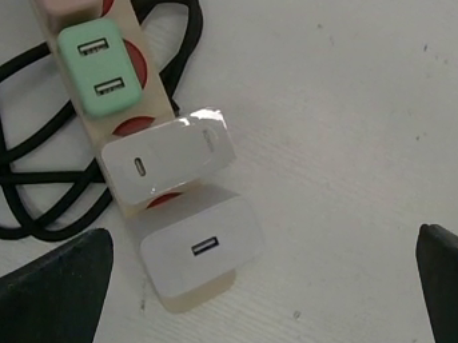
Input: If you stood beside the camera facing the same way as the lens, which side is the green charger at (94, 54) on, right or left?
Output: left
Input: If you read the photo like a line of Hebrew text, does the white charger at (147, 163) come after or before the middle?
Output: after
